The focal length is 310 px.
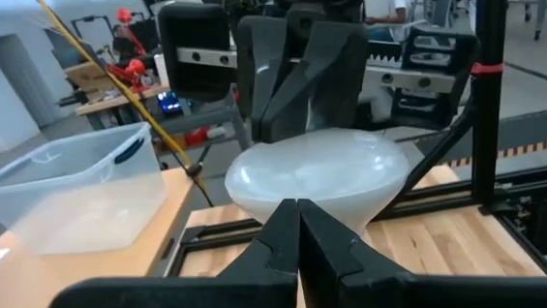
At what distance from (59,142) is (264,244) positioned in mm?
1222

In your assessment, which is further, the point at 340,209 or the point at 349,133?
the point at 349,133

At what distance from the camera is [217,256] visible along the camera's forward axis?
77.3 centimetres

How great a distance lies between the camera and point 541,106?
2705 mm

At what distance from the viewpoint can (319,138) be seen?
15.5cm

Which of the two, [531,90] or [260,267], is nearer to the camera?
[260,267]

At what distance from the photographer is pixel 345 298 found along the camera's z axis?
0.196ft

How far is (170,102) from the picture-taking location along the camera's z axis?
285.8 cm

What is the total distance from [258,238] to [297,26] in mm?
144

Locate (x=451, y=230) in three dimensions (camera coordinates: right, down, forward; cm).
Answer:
(38.0, 16.2, 66.4)

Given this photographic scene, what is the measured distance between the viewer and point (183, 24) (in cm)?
20.3

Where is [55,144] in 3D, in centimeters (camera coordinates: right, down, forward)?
(-74.4, -3.1, 106.0)

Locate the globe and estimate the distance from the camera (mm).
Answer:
[319,173], 135 mm

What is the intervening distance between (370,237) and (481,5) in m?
0.492

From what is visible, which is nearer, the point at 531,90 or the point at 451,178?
the point at 451,178

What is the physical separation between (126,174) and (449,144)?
0.798 m

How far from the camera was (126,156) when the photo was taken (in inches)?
32.92

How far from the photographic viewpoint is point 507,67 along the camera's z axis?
3.608 meters
